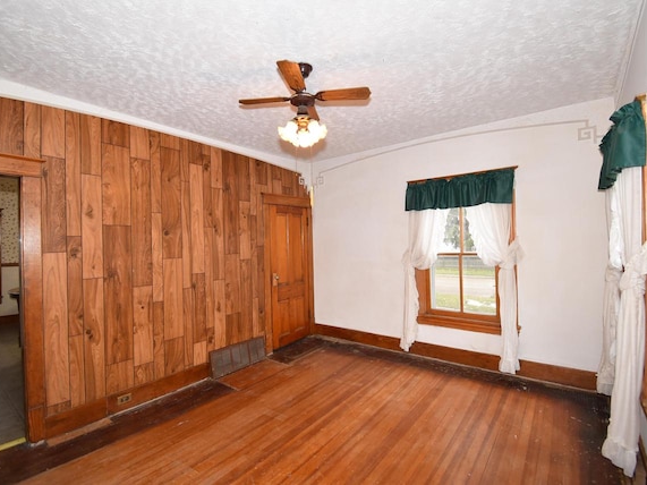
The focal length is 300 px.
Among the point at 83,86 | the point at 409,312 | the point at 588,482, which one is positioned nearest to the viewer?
the point at 588,482

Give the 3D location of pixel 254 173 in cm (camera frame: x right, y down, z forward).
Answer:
(-99, -97, 419)

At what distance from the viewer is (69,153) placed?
8.41 ft

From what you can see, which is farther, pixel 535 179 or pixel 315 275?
pixel 315 275

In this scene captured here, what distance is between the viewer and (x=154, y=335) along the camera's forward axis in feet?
10.1

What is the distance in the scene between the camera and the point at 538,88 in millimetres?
2824

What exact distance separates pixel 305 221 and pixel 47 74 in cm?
354

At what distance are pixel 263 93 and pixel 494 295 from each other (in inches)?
134

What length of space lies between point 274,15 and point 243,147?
8.09 ft

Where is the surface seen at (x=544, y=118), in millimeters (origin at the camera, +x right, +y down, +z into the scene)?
(2338, -1319, 3305)

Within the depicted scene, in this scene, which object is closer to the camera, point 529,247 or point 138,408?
point 138,408

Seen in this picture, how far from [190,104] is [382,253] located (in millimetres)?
3064

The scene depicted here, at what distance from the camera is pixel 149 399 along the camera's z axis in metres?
2.99

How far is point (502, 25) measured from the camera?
1945 millimetres

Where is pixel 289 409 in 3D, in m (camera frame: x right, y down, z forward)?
(-0.33, 1.60, 2.85)

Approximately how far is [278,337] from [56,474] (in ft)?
8.90

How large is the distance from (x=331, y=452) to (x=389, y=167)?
350cm

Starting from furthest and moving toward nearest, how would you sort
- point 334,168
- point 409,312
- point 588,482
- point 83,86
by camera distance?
point 334,168 > point 409,312 > point 83,86 > point 588,482

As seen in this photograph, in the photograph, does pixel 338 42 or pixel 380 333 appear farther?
pixel 380 333

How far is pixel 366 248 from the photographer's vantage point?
460 centimetres

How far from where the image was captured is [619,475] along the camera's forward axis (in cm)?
206

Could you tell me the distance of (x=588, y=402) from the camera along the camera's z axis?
292 centimetres

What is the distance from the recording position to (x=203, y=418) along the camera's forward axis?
2.72 metres
